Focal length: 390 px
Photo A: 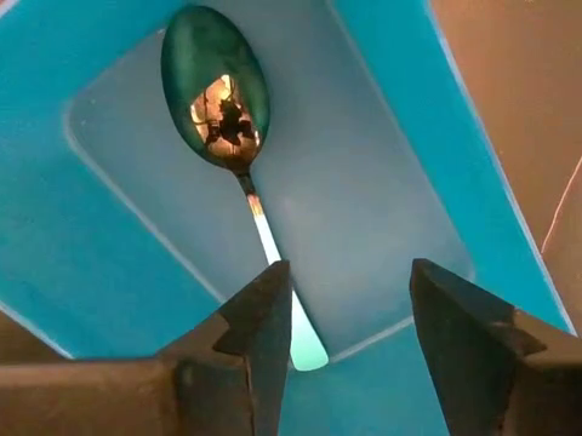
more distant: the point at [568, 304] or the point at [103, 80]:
the point at [568, 304]
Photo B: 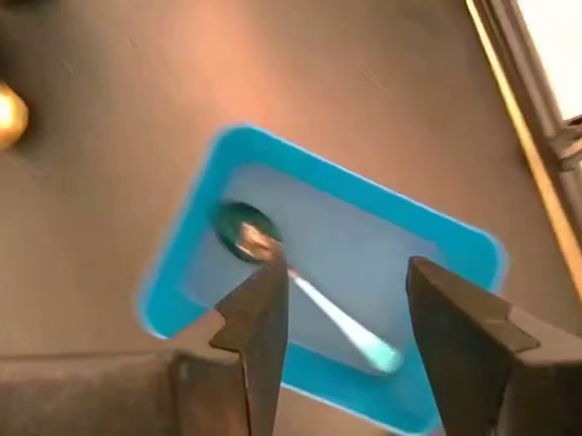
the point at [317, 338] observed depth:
292 millimetres
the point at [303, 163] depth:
265 millimetres
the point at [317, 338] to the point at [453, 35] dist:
262 millimetres
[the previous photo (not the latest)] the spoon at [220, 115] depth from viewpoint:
140 millimetres
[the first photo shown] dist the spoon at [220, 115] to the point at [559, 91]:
139 millimetres
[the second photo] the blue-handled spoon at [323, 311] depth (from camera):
292 millimetres
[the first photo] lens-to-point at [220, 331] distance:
67 millimetres
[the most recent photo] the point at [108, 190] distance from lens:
286 millimetres
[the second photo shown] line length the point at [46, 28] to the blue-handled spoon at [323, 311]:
286 millimetres
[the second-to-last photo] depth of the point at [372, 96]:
155 millimetres
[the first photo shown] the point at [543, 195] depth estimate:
179 millimetres
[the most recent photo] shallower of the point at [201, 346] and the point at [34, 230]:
the point at [201, 346]
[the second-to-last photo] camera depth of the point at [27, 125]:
134 millimetres
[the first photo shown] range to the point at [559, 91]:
158 millimetres
